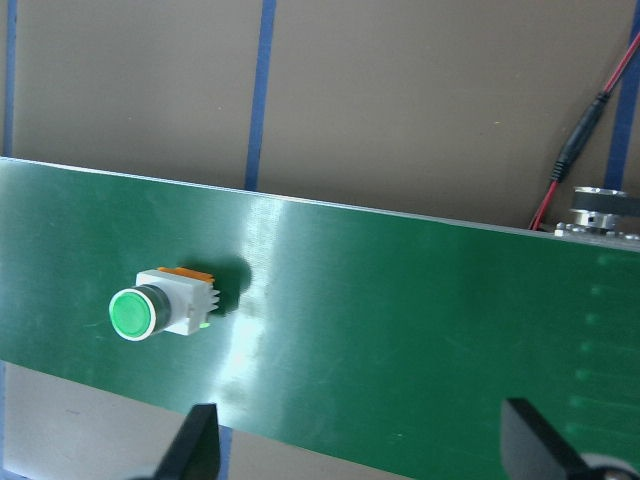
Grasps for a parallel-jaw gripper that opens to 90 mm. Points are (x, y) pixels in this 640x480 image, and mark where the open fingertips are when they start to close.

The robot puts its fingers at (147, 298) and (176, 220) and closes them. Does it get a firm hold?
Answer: No

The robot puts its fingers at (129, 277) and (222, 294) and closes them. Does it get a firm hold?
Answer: Yes

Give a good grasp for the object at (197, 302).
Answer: [[146, 361], [198, 239]]

